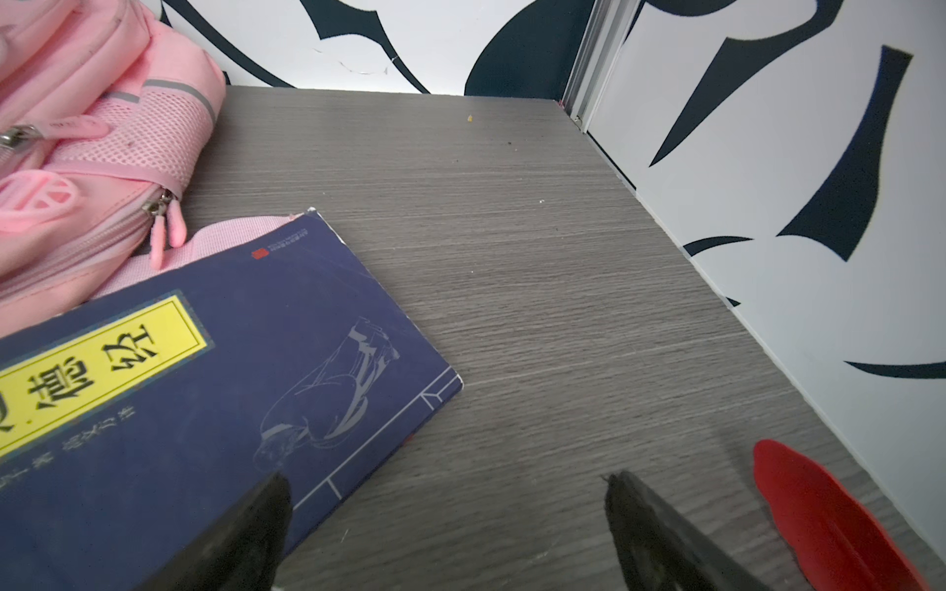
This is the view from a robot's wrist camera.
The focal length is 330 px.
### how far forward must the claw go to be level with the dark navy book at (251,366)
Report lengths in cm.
5.0 centimetres.

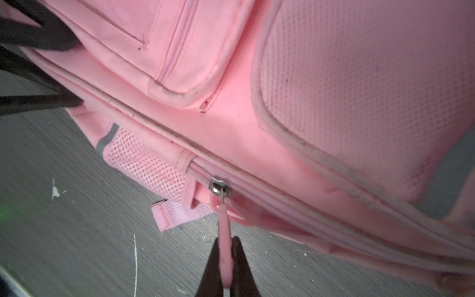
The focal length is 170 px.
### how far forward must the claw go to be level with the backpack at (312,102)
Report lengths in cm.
1.7 centimetres.

